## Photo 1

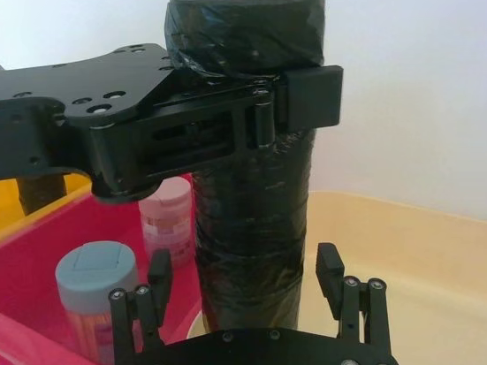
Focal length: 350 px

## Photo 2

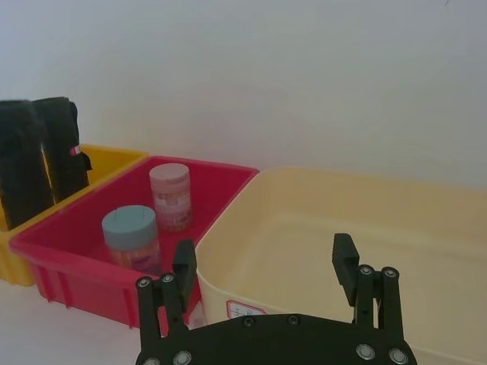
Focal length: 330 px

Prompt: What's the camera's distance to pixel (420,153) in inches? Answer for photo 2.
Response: About 17.0 inches.

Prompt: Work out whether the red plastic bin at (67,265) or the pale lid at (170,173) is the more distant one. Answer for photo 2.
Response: The pale lid.

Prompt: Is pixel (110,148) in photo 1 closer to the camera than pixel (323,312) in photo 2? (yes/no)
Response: Yes.

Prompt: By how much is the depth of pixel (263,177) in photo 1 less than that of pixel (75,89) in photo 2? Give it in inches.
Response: 18.3 inches.

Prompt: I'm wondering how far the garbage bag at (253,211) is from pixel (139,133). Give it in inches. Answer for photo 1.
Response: About 1.9 inches.

